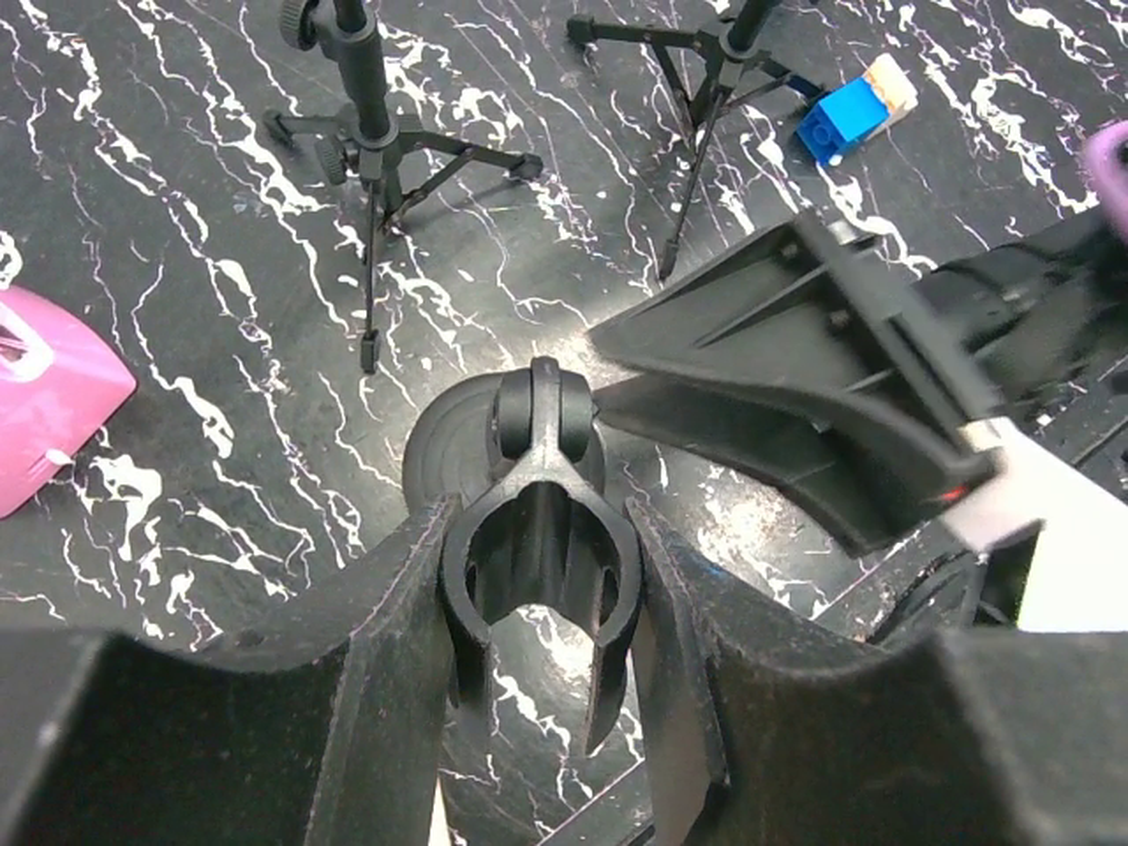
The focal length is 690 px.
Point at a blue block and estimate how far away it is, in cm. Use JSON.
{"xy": [839, 122], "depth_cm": 43.1}
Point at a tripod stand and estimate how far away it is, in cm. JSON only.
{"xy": [365, 140], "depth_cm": 32.1}
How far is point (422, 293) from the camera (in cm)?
41.3
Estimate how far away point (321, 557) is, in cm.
38.3
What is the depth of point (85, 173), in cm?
39.8
